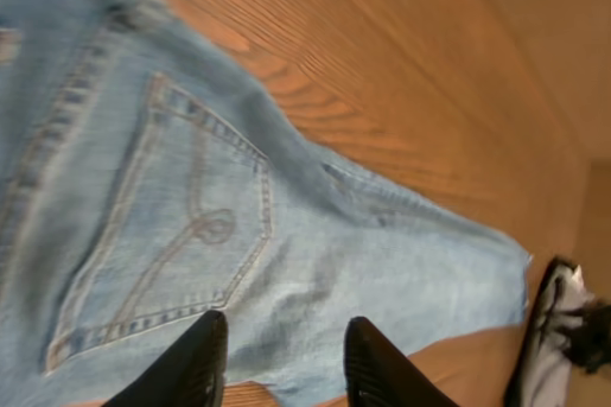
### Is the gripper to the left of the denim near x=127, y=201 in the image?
no

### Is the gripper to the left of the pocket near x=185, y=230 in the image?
no

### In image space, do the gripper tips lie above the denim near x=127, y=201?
no

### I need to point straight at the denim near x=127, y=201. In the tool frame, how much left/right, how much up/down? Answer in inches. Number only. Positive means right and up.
-3.9, -1.5

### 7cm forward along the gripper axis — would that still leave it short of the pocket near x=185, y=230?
yes

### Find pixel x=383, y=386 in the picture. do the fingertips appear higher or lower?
higher

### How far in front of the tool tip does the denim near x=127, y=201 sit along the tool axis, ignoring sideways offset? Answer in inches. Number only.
5.6

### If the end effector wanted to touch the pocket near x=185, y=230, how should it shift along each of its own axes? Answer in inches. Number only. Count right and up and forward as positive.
-2.8, -2.7, 6.2

